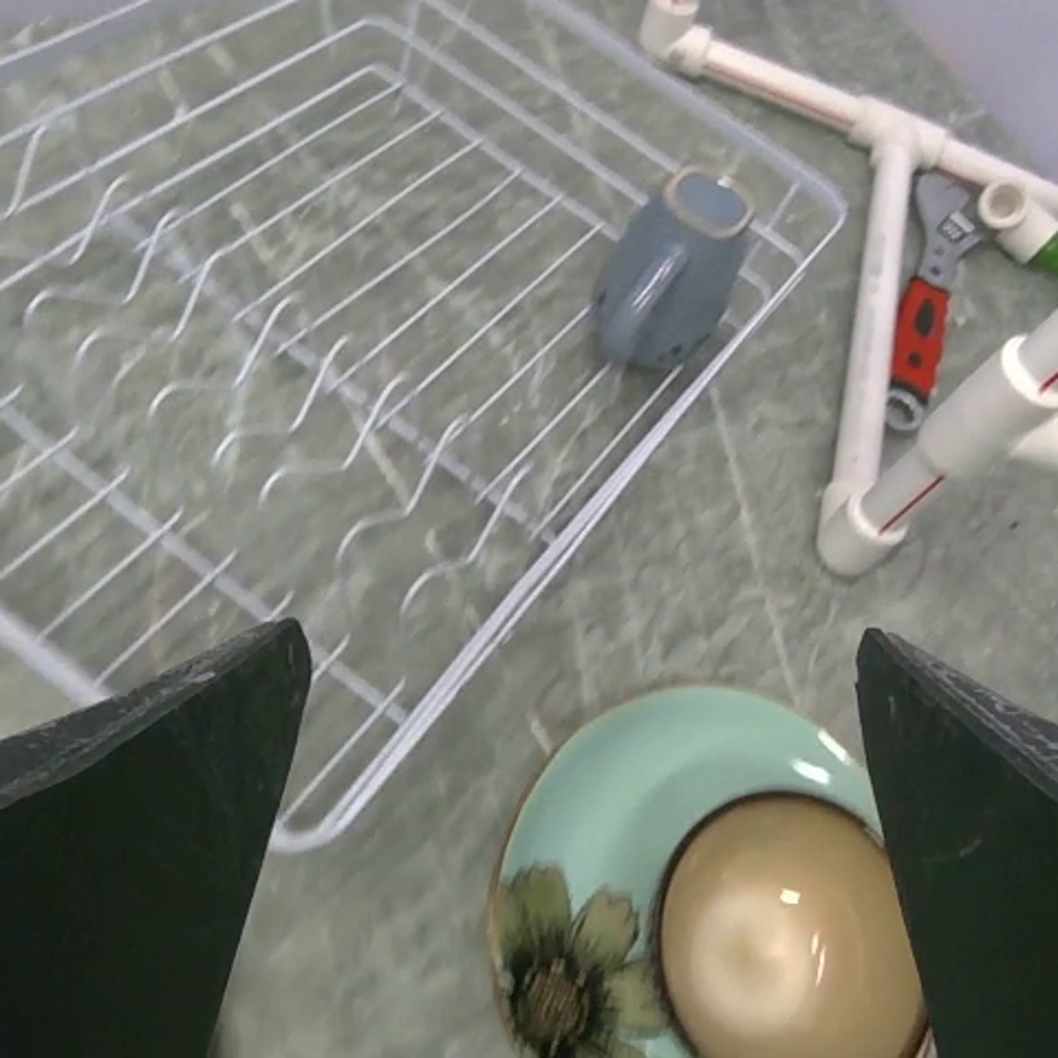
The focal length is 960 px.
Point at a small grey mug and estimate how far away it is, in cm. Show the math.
Location: (671, 270)
Edge pixels: (626, 364), (719, 178)
Span in pixels = √((719 - 626)² + (364 - 178)²) = 208 px
Real span ≈ 10.2 cm
Depth = focal length × real span / span in pixels = 960 × 10.2 / 208 = 47.1 cm
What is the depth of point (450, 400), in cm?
49.9
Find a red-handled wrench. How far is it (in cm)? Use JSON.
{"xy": [942, 197], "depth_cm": 68.6}
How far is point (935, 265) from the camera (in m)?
0.649
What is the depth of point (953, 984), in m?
0.106
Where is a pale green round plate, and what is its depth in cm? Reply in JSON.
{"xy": [695, 748], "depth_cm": 43.3}
